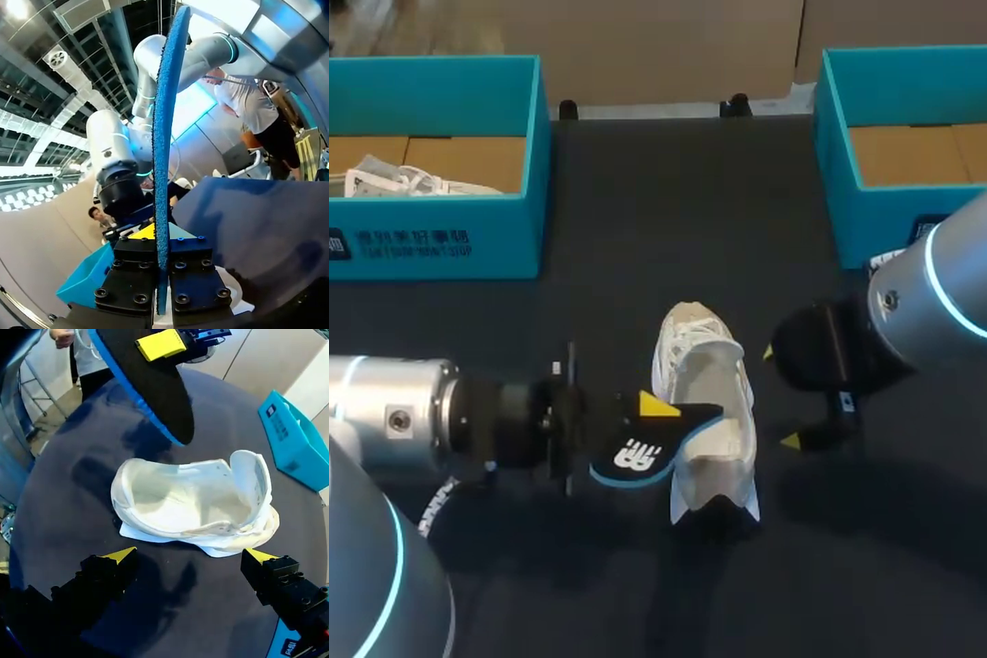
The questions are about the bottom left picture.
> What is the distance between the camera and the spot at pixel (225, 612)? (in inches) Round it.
Its depth is about 7 inches.
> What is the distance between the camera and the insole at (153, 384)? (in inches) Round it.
Its depth is about 3 inches.
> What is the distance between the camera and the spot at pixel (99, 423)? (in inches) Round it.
Its depth is about 12 inches.
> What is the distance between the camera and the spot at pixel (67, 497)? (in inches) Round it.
Its depth is about 9 inches.
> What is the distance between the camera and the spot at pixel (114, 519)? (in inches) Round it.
Its depth is about 9 inches.
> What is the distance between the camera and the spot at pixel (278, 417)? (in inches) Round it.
Its depth is about 13 inches.
